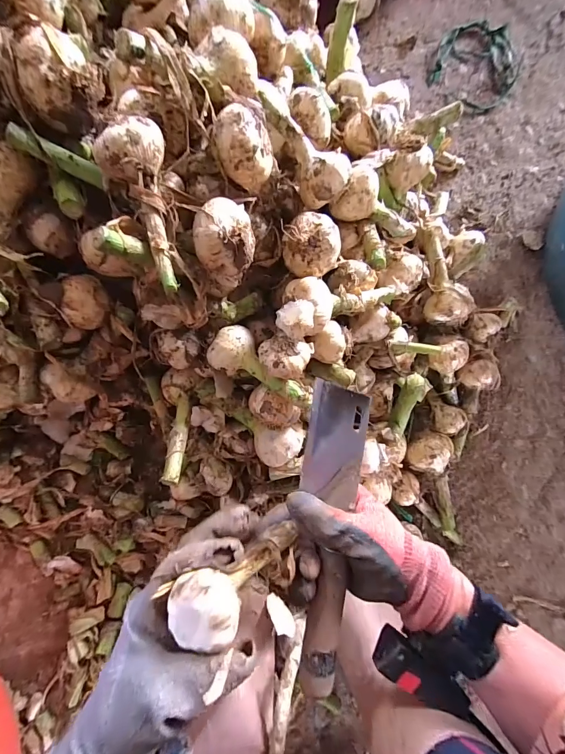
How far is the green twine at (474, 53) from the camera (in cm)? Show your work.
Edges: (426, 70), (519, 70)
True size ≈ 14.6 cm
Size in pixels = 519 - 426 = 93 px
Focal length ≈ 340 px
Distance = focal length · true size / size in pixels = 340 · 14.6 / 93 = 53.4 cm
